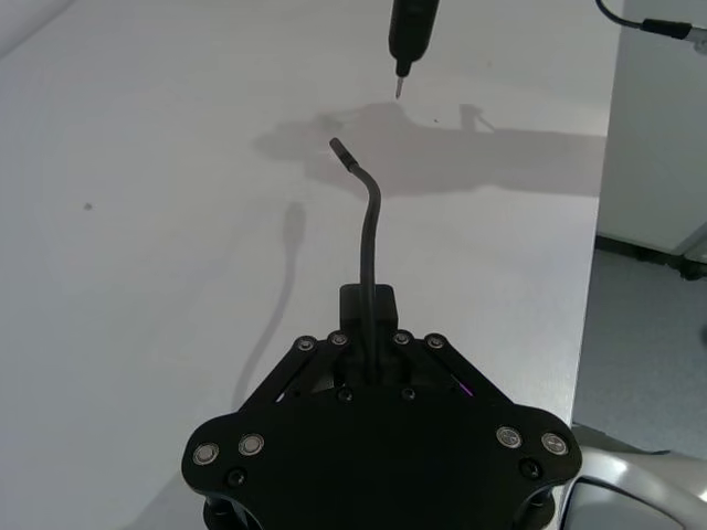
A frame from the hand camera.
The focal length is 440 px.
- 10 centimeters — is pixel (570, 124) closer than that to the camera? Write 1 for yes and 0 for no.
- 0
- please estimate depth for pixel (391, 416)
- Looks like 0.101 meters.
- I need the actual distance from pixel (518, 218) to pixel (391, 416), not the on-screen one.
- It comes to 0.237 meters.
